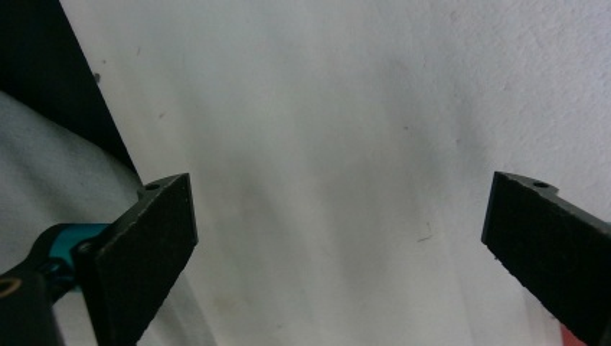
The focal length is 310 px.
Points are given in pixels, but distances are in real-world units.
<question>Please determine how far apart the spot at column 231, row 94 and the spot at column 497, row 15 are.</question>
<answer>9.3 centimeters.</answer>
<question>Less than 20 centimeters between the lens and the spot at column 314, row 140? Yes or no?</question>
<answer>Yes.</answer>
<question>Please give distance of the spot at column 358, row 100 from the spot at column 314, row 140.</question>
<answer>2.1 centimeters.</answer>
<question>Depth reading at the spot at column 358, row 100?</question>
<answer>10.9 centimeters.</answer>
